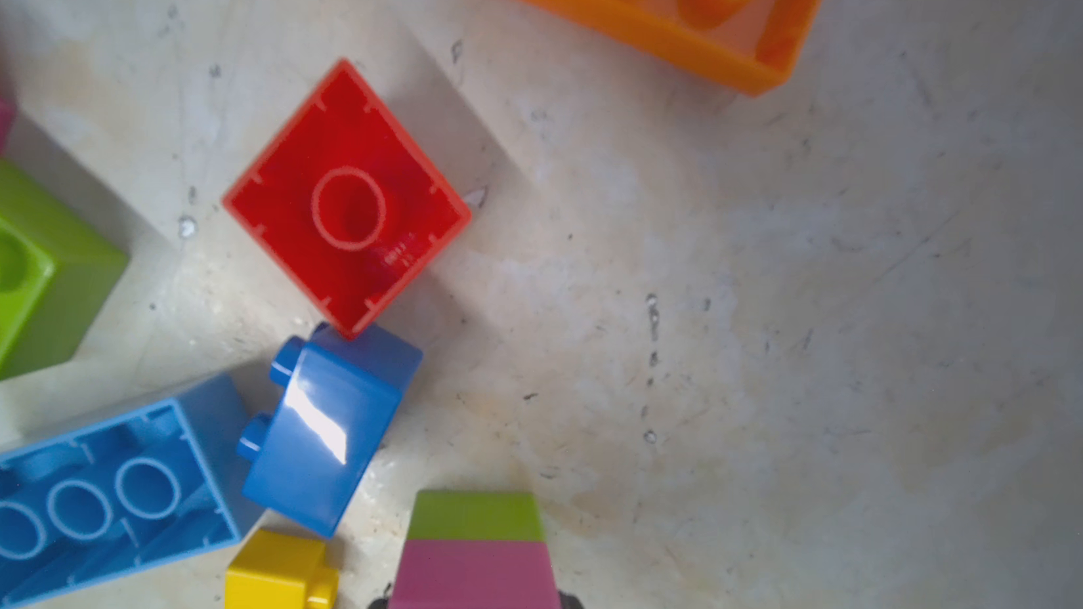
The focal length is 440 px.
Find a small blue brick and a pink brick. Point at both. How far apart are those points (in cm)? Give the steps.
Small blue brick: pixel (309, 444), depth: about 7.5 cm
Pink brick: pixel (475, 600), depth: about 7.3 cm
Offset in the image plane: about 3.7 cm
Depth offset = 7.5 - 7.3 = 0.2 cm
Straight-line distance = sqrt(offset in the image plane^2 + depth offset^2) = sqrt(3.7^2 + 0.2^2) = 3.7 cm
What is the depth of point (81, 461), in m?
0.098
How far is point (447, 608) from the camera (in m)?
0.072
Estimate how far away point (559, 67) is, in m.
0.087
